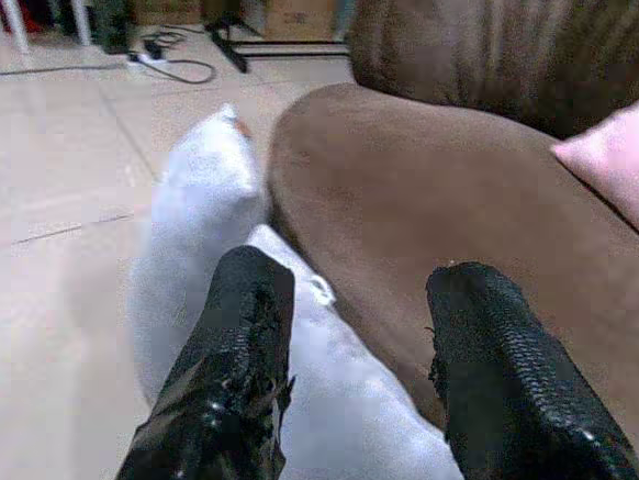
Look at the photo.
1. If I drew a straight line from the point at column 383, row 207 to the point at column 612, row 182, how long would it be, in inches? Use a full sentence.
From the point at column 383, row 207 to the point at column 612, row 182 it is 11.3 in.
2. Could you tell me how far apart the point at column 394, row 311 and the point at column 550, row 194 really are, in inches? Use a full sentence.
The vector from the point at column 394, row 311 to the point at column 550, row 194 has a length of 10.3 in.
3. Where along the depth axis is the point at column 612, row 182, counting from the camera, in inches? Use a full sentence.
The point at column 612, row 182 has a depth from the camera of 20.2 in.
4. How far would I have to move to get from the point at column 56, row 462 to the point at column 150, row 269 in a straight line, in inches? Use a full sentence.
From the point at column 56, row 462 to the point at column 150, row 269 it is 11.5 in.
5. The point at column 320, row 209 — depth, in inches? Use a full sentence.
Looking through the camera, the point at column 320, row 209 is about 18.4 in away.
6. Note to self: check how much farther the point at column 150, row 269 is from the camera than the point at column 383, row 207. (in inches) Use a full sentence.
From the viewpoint, the point at column 150, row 269 is farther than the point at column 383, row 207 by approximately 4.8 in.
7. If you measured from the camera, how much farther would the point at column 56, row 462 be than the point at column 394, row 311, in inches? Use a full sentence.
The additional distance from the camera to the point at column 56, row 462, beyond the point at column 394, row 311, is 8.8 in.
